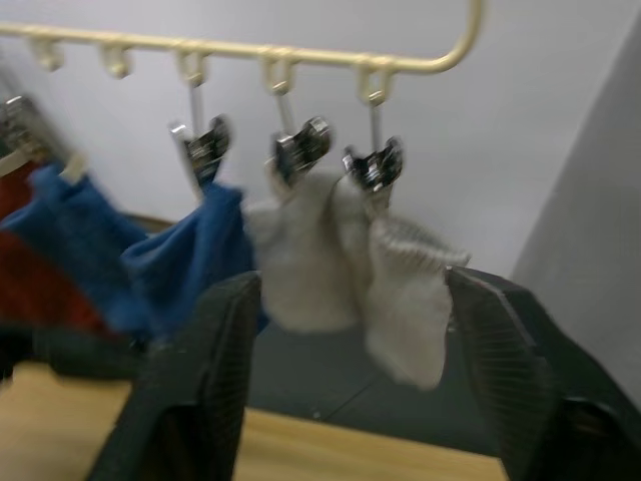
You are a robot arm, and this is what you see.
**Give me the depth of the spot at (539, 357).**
In this image, the depth of the spot at (539, 357) is roughly 2.6 in.

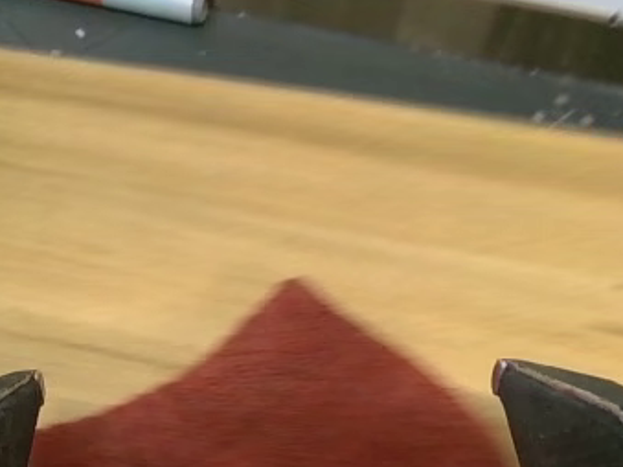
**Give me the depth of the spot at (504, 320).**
In this image, the depth of the spot at (504, 320) is roughly 5.8 in.

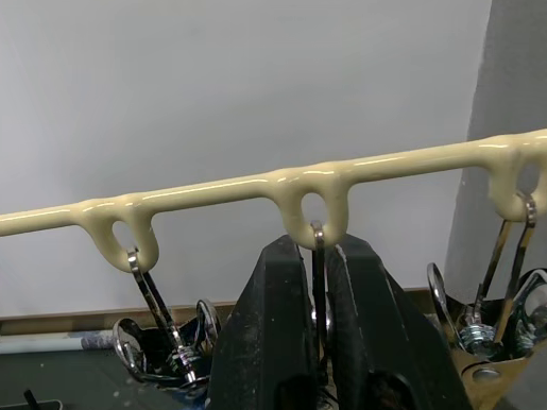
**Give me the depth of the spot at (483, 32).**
In this image, the depth of the spot at (483, 32) is roughly 29.3 in.

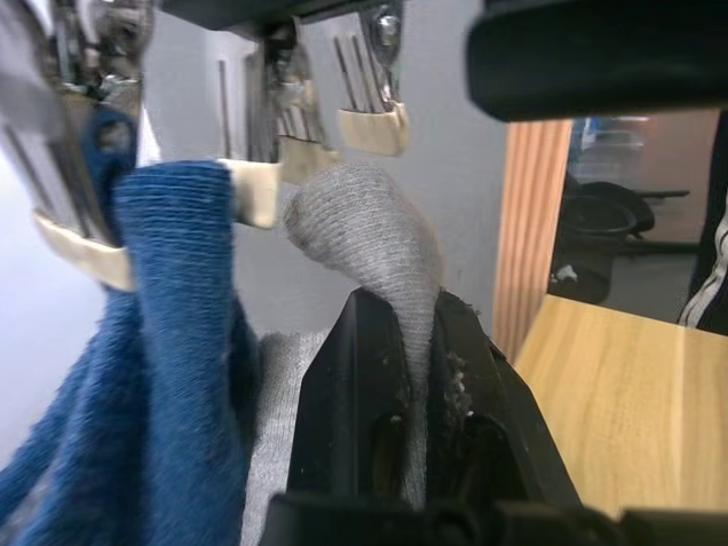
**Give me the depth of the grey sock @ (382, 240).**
In this image, the depth of the grey sock @ (382, 240) is roughly 3.3 in.

